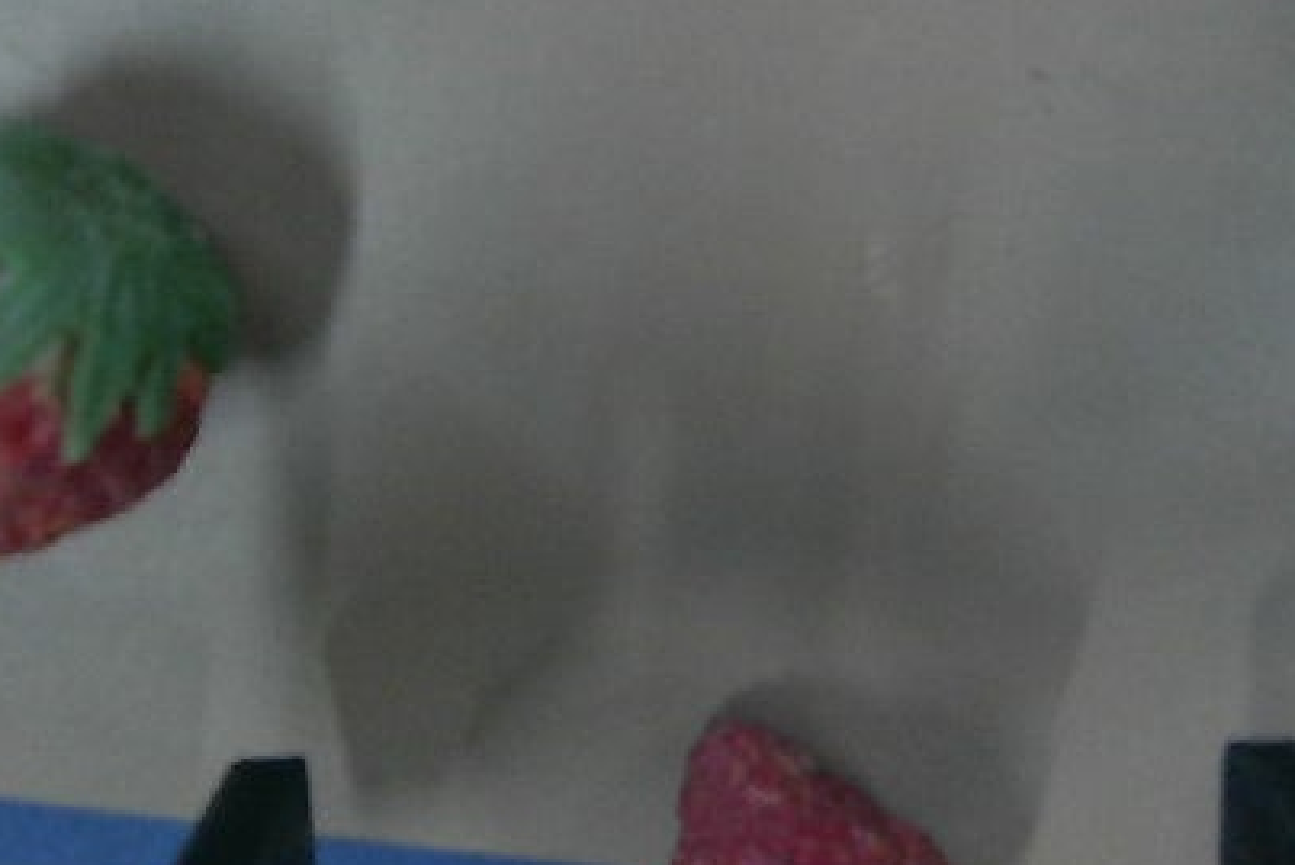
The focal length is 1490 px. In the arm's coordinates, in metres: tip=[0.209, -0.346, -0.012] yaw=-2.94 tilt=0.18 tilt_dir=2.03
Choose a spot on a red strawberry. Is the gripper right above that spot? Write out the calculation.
Red strawberry: pixel (8, 329)
Going straight down, the gripper lands at: (757, 784)
Offset right in the image ≈ -0.057 m
Offset up in the image ≈ 0.067 m
Image right, in the arm's axes = (cos(yaw), sin(yaw)) = (cos(-2.94), sin(-2.94)) = (-0.980, -0.200)
Image up, in the arm's axes = (-sin(yaw), cos(yaw)) = (0.200, -0.980)
Move = offset right × image right + offset up × image up = -0.057 × (-0.980, -0.200) + 0.067 × (0.200, -0.980) = (0.069, -0.054) m
Target = tip + move = (0.209, -0.346) + (0.069, -0.054) = (0.278, -0.400) m
Distance to move = √(0.069² + (-0.054)²) = 0.088 m
Lined up (within 0.02 m)? 0.088 ≥ 0.02, so no
